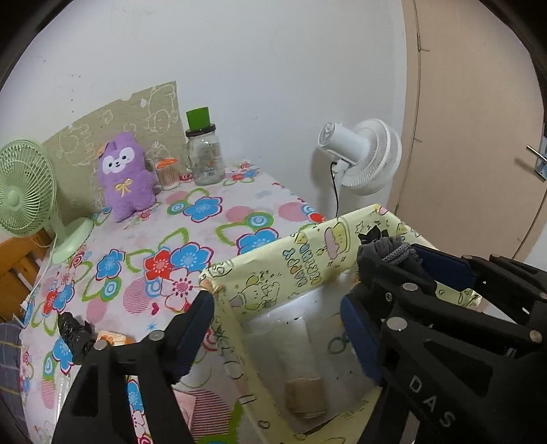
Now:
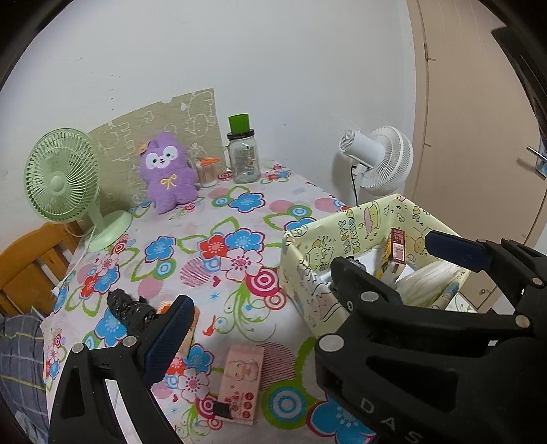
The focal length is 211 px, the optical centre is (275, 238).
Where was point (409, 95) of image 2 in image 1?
[399, 87]
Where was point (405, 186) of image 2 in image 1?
[393, 184]
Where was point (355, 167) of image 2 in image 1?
[335, 164]
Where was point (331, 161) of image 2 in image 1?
[310, 155]
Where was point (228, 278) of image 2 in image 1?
[167, 306]
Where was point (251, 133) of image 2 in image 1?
[212, 129]
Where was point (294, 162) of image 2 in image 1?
[267, 158]
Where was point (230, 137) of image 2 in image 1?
[188, 134]
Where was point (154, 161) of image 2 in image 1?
[110, 164]
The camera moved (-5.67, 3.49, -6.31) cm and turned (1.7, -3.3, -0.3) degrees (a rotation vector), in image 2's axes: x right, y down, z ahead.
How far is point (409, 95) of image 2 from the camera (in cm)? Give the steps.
Match in image 1: (399, 87)
Lens distortion: too large to triangulate
Depth: about 76.6 cm
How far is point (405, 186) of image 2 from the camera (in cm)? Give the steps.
Match in image 1: (393, 184)
Lens distortion: too large to triangulate
Depth: about 110.8 cm
